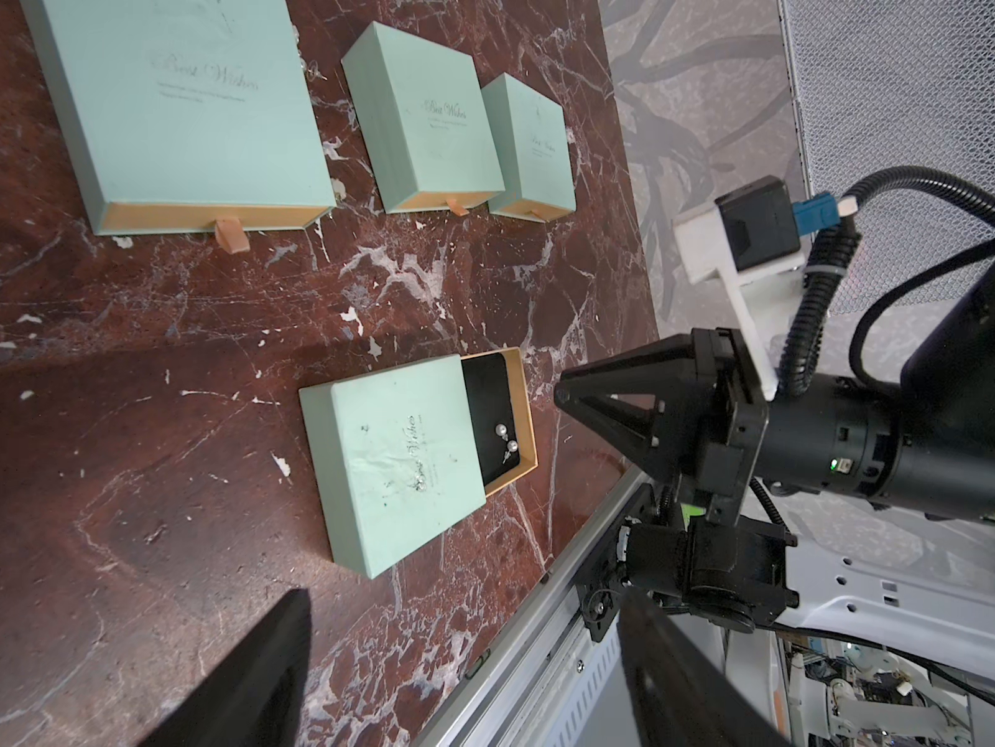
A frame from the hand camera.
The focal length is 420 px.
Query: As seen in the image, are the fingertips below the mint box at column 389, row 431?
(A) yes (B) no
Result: (A)
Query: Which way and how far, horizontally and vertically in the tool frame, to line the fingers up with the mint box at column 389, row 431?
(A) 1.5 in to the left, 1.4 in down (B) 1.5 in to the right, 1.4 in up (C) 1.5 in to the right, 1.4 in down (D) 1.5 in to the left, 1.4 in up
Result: (A)
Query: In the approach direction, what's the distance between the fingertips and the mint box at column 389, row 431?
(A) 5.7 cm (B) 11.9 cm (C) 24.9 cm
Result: (B)
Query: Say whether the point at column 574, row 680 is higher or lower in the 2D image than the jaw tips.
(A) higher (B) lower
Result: (B)
